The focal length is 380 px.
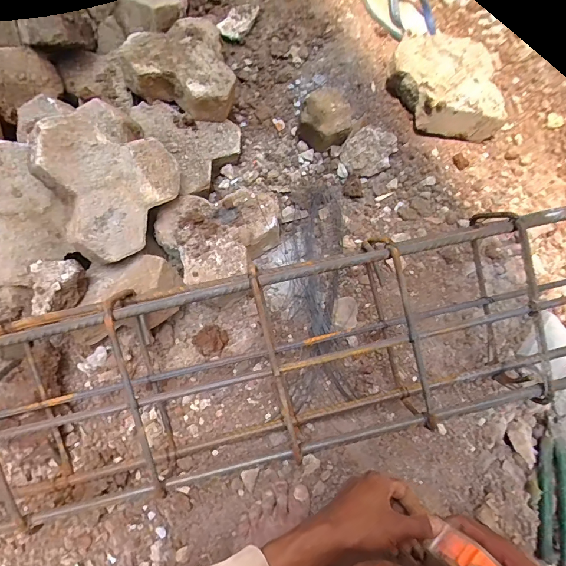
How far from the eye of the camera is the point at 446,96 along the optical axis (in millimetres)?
731

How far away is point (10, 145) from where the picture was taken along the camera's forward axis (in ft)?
1.658

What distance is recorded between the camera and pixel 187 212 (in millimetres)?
602

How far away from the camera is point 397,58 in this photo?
0.761 metres

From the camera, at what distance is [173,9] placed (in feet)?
2.317

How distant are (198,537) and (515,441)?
49.9 centimetres

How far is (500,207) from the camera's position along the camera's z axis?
750 millimetres

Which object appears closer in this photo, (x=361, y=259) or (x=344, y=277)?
(x=361, y=259)

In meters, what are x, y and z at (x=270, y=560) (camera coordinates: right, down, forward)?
(-0.011, 0.237, 0.324)

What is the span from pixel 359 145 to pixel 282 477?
1.938 ft

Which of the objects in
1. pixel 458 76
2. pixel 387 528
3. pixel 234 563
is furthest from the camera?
pixel 458 76

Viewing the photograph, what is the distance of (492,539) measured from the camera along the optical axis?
0.393 m

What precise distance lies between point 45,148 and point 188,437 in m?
0.419

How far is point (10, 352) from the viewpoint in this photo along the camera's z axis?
0.528 meters

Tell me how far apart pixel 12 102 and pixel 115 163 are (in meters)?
0.274

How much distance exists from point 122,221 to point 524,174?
777mm

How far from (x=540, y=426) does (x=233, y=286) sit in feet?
1.951

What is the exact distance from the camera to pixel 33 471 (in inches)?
20.66

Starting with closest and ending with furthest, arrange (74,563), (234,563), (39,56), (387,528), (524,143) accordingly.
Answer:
1. (234,563)
2. (387,528)
3. (74,563)
4. (39,56)
5. (524,143)

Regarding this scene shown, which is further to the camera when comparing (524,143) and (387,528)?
(524,143)

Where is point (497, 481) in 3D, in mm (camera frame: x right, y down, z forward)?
(327, 302, 579)

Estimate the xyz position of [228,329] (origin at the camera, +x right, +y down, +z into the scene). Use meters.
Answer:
(-0.085, 0.072, 0.591)

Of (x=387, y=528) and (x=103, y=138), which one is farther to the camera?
(x=103, y=138)
